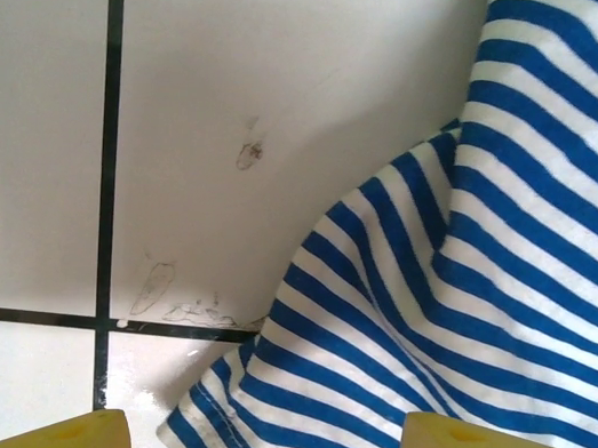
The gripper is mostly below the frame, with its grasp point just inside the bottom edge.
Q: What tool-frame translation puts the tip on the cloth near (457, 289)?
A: In gripper coordinates, the offset from the fingertips to the cloth is 5.0 centimeters right, 1.5 centimeters up and 3.4 centimeters forward.
